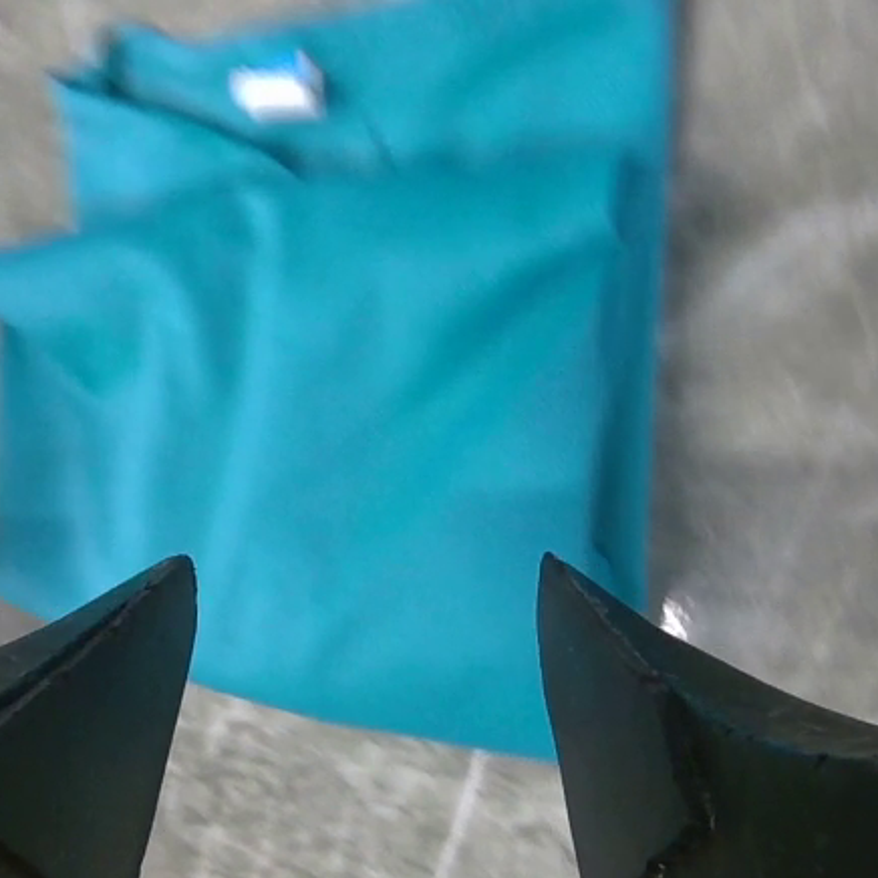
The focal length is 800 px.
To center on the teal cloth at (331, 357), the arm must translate left.
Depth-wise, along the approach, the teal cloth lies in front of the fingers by 3 in.
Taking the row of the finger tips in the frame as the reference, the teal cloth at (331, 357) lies above it.
